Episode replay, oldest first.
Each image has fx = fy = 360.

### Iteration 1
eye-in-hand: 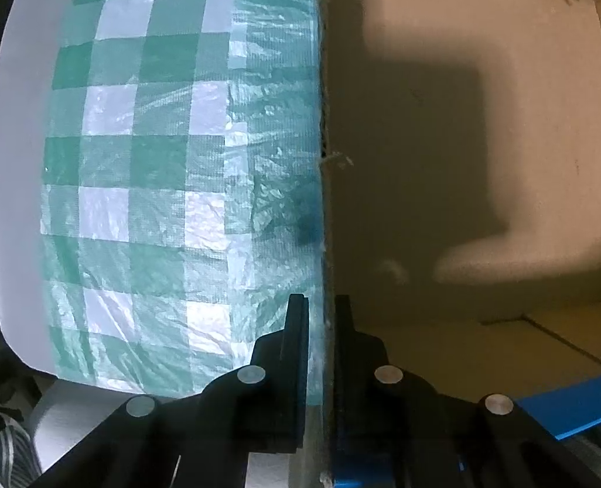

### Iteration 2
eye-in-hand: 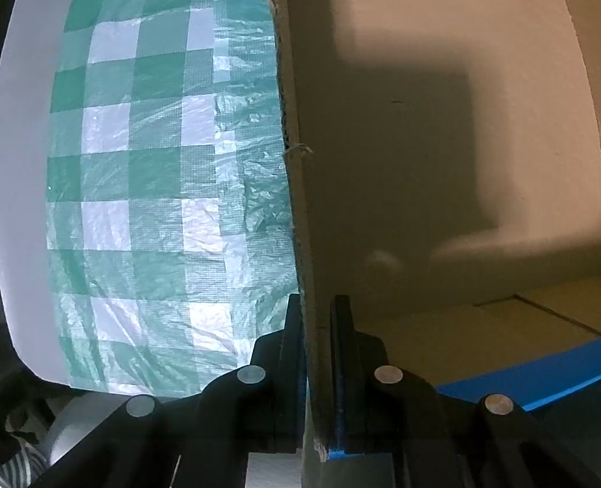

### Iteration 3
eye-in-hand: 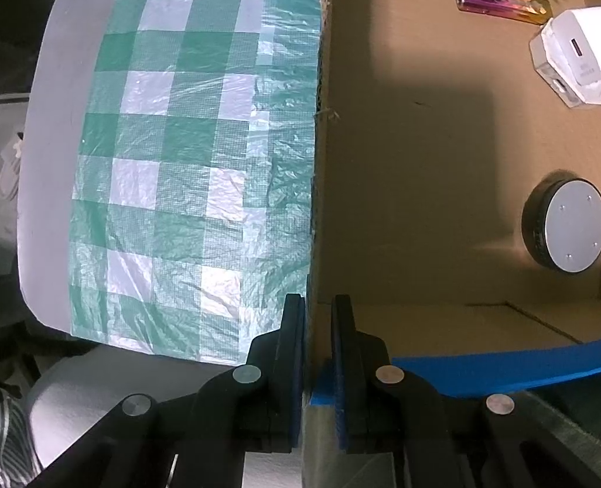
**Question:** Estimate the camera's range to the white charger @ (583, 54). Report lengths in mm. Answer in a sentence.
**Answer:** The white charger @ (583, 54) sits 147 mm from the camera.

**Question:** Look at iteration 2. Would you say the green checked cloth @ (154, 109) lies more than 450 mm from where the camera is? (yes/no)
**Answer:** No

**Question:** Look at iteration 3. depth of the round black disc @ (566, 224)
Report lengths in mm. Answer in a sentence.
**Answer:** The image puts the round black disc @ (566, 224) at a depth of 170 mm.

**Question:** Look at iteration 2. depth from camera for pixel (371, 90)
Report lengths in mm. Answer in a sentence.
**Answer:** The scene depth at pixel (371, 90) is 183 mm.

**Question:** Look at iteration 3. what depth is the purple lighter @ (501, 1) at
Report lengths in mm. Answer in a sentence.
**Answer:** The purple lighter @ (501, 1) has a depth from the camera of 172 mm.

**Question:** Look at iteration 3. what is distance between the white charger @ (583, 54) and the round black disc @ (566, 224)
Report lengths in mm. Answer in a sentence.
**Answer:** The real-world distance between the white charger @ (583, 54) and the round black disc @ (566, 224) is approximately 109 mm.

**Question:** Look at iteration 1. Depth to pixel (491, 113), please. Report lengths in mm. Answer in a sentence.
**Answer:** From where the picture was taken, pixel (491, 113) is about 171 mm away.

